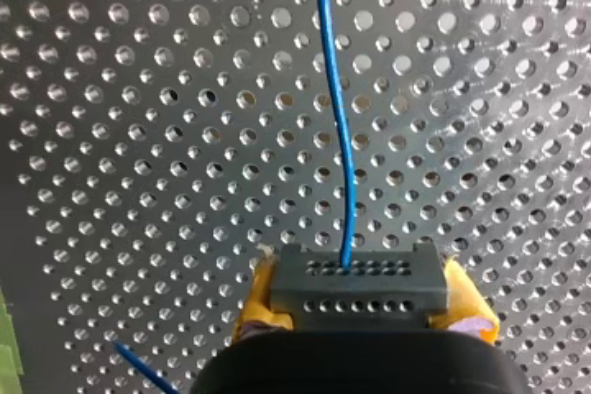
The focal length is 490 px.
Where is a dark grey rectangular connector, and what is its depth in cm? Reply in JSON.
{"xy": [383, 294], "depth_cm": 11.4}
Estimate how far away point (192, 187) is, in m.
0.281
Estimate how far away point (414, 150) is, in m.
0.265
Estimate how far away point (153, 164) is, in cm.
27.6
